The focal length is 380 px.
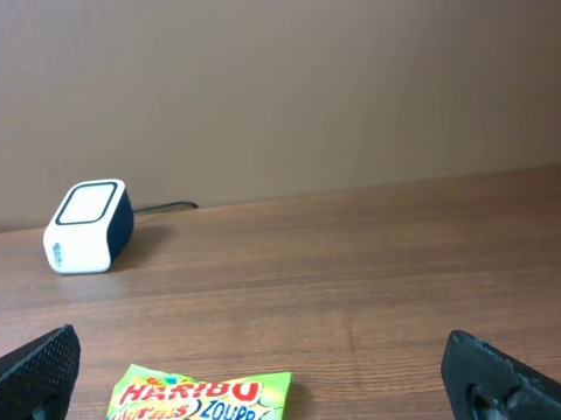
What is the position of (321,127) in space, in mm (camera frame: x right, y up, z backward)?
(63, 128, -593)

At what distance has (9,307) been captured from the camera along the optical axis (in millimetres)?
434

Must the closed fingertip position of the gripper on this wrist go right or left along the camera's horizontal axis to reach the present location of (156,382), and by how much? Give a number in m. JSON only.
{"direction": "left", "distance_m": 0.091}

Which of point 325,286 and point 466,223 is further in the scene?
point 466,223

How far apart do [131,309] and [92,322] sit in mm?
41

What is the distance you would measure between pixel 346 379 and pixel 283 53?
43.5 cm

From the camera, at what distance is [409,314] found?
36.2 centimetres

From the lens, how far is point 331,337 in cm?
34.4

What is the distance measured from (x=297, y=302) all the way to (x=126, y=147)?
1.263 ft

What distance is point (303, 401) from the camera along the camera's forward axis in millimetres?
287

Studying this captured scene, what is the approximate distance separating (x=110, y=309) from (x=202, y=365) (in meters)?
0.15

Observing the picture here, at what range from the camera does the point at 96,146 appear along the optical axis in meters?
0.59

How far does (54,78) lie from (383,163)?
524 mm

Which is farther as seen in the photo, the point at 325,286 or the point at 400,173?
the point at 400,173

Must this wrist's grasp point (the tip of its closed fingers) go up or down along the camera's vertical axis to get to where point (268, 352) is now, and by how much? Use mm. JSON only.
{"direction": "down", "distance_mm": 92}

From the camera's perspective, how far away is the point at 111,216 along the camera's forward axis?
1.586 feet

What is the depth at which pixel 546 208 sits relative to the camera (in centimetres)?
51.9

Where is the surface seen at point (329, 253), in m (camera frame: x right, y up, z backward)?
(0.059, -0.054, -0.469)

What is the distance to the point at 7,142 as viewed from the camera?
582mm

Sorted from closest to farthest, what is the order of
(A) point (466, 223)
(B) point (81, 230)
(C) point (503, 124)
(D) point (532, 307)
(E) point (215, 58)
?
(D) point (532, 307) → (B) point (81, 230) → (A) point (466, 223) → (E) point (215, 58) → (C) point (503, 124)

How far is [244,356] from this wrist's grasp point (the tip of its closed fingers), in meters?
0.26

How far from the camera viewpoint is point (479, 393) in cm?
8.2

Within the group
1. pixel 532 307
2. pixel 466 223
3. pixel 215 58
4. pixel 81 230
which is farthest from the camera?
pixel 215 58

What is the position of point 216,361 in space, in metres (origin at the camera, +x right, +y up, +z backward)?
(-0.056, -0.133, -0.331)

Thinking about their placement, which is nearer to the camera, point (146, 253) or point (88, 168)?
point (146, 253)

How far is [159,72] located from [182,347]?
0.39 metres

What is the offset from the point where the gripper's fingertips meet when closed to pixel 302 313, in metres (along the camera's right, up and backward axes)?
(0.026, -0.068, -0.282)
